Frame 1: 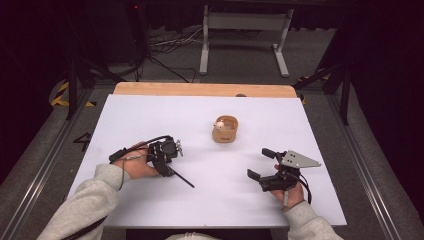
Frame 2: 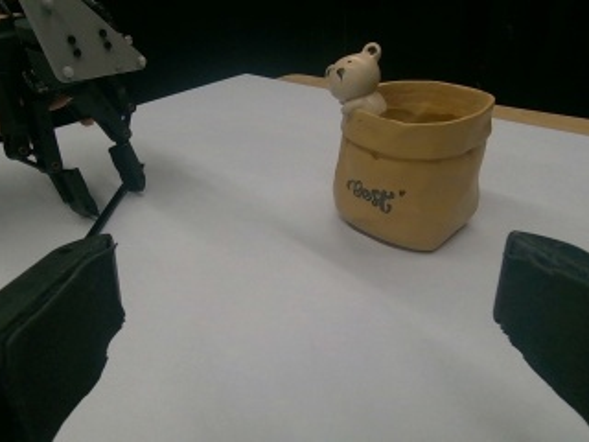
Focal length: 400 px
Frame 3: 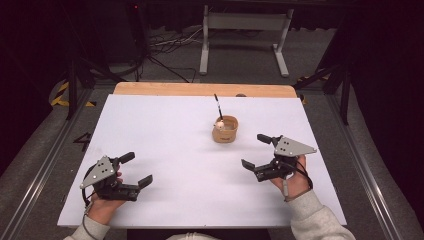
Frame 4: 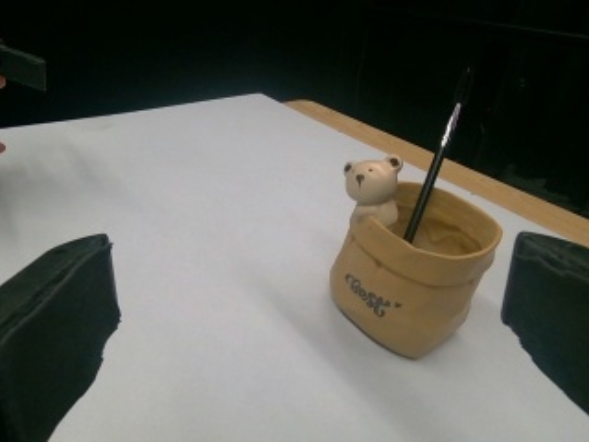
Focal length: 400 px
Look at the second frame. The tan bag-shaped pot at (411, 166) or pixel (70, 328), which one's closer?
Pixel (70, 328).
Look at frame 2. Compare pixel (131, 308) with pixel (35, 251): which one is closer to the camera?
Pixel (131, 308).
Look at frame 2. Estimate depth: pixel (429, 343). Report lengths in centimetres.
~18.1 cm.
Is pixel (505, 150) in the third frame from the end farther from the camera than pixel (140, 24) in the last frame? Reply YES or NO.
NO.
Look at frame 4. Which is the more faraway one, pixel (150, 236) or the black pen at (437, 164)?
Pixel (150, 236).
